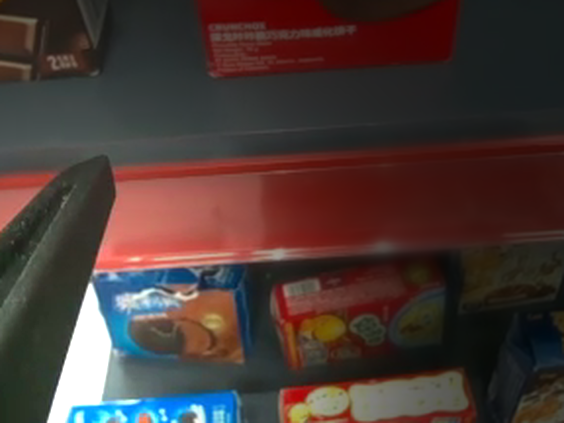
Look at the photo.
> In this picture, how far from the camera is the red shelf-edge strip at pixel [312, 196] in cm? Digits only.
22.6
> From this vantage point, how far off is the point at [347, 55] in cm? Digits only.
25.6
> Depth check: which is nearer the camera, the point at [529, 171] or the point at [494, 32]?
point at [529, 171]
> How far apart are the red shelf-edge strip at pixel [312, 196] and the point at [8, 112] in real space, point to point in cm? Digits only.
12.0
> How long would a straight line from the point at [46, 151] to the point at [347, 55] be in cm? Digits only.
11.9
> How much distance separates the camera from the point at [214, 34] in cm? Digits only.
25.1
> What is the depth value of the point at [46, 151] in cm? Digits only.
23.3
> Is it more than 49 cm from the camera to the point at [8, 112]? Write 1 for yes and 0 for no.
0
